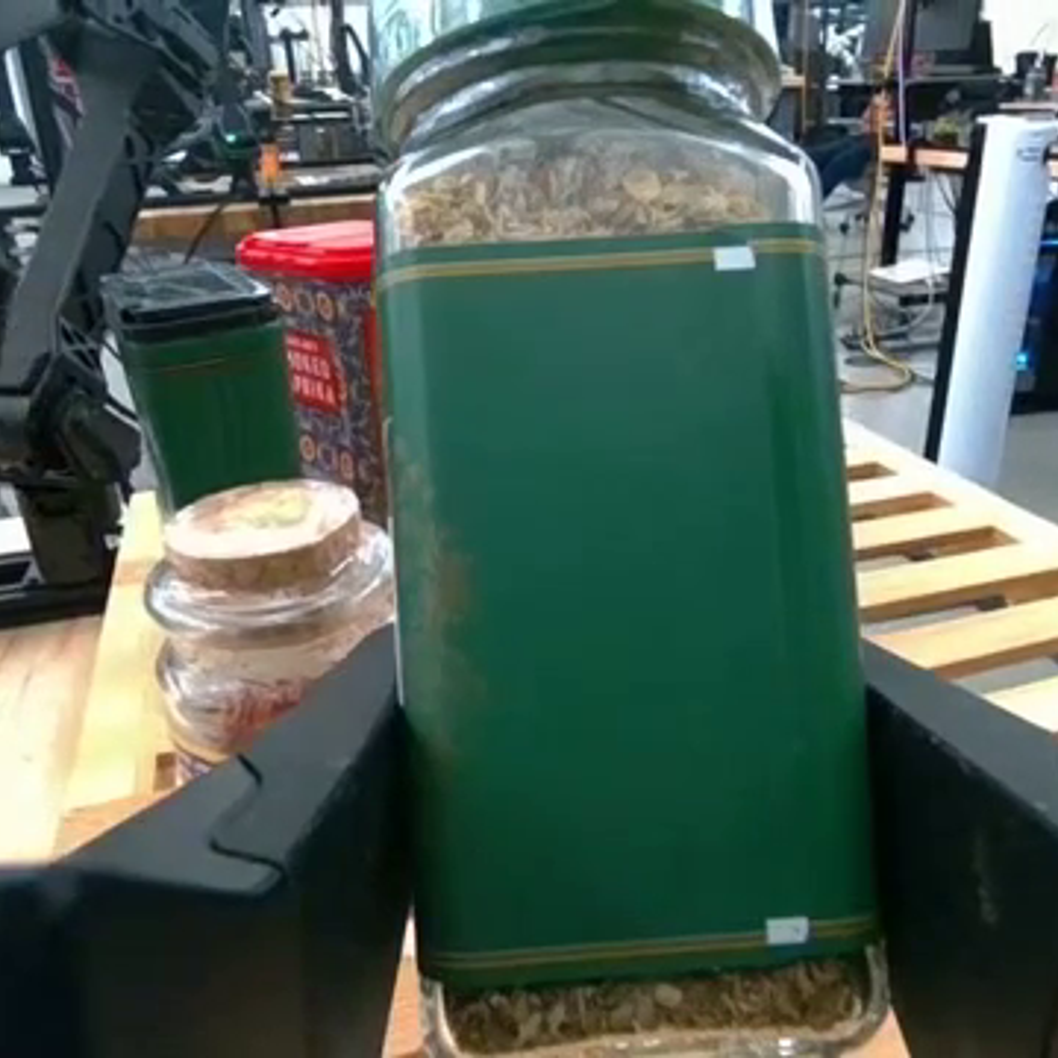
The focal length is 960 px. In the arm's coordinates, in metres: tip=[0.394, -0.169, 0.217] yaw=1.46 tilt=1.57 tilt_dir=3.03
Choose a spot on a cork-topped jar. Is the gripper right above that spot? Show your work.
Cork-topped jar: pixel (265, 612)
Spot straight below the gripper: (616, 690)
Error right in the picture ≈ -0.049 m
Error up in the picture ≈ 0.033 m
Picture right, in the arm's axes = (cos(yaw), sin(yaw)) = (cos(1.46), sin(1.46)) = (0.111, 0.994)
Picture up, in the arm's axes = (-sin(yaw), cos(yaw)) = (-0.994, 0.111)
Move = error right · picture right + error up · picture up = -0.049 · (0.111, 0.994) + 0.033 · (-0.994, 0.111) = (-0.038, -0.045) m
Target = tip + move = (0.394, -0.169) + (-0.038, -0.045) = (0.356, -0.214) m
Distance to move = √((-0.038)² + (-0.045)²) = 0.059 m
Lined up (within 0.02 m)? 0.059 ≥ 0.02, so no
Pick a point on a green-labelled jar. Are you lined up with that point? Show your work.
Green-labelled jar: pixel (624, 530)
Spot straight below the gripper: (616, 690)
Error right in the picture ≈ -0.002 m
Error up in the picture ≈ -0.017 m, ignoring height (the point only appears above the landing spot because of the viewpoint)
Picture right, in the arm's axes = (cos(yaw), sin(yaw)) = (cos(1.46), sin(1.46)) = (0.111, 0.994)
Picture up, in the arm's axes = (-sin(yaw), cos(yaw)) = (-0.994, 0.111)
Move = error right · picture right + error up · picture up = -0.002 · (0.111, 0.994) + (-0.017) · (-0.994, 0.111) = (0.017, -0.004) m
Target = tip + move = (0.394, -0.169) + (0.017, -0.004) = (0.411, -0.173) m
Distance to move = √(0.017² + (-0.004)²) = 0.017 m
Lined up (within 0.02 m)? 0.017 < 0.02, so yes
